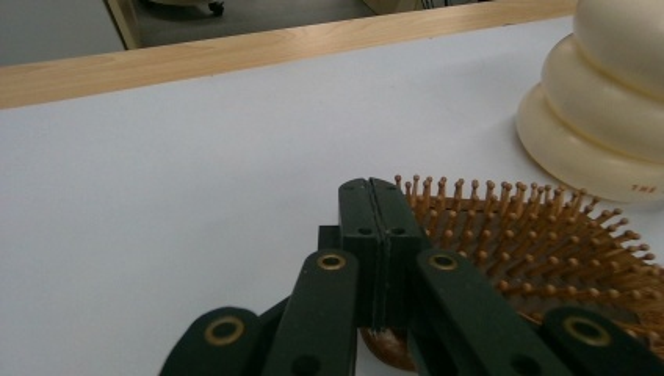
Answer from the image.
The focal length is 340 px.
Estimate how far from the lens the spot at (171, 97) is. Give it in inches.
I'd say 9.4 inches.

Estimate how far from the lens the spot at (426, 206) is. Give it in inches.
I'd say 5.4 inches.

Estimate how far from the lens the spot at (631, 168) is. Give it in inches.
I'd say 7.1 inches.

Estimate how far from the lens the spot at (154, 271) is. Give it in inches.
I'd say 6.1 inches.

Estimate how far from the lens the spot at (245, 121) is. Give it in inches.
I'd say 8.9 inches.

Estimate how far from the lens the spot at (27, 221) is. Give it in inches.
I'd say 6.6 inches.

